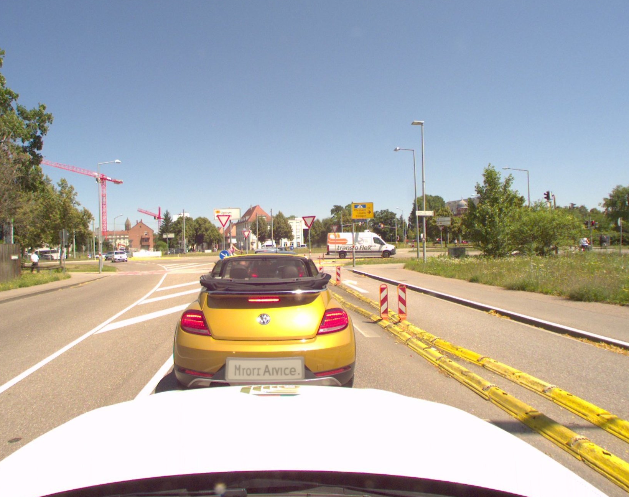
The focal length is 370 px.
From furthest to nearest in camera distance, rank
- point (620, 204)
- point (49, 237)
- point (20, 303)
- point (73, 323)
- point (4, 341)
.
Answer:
point (620, 204)
point (49, 237)
point (20, 303)
point (73, 323)
point (4, 341)

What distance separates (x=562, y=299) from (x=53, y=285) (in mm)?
19387

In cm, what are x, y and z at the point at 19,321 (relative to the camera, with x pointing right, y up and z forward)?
(-707, -171, 801)

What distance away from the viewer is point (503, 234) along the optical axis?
79.7ft

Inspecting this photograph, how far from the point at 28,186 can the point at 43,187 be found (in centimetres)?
166

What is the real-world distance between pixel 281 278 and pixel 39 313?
8.66 m

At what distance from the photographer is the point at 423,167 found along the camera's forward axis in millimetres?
21740

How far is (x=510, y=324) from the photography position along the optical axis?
751 cm

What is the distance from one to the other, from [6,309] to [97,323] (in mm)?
5198

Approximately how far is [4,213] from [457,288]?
18.9 m

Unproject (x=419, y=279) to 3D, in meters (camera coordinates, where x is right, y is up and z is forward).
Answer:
(3.97, -1.19, 15.39)

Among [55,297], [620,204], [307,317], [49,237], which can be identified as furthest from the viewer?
[620,204]

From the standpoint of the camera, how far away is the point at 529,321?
304 inches

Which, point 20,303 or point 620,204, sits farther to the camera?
point 620,204

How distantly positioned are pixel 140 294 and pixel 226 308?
10622 millimetres

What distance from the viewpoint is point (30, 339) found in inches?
240

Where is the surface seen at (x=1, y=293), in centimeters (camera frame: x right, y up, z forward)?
(-1257, -180, 1333)

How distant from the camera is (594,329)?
6.67m

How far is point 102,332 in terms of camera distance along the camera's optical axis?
6585mm

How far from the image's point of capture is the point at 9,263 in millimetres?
15767

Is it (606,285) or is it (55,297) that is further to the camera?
(55,297)

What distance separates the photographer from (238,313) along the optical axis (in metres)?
3.42

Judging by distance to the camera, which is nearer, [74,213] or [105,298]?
[105,298]
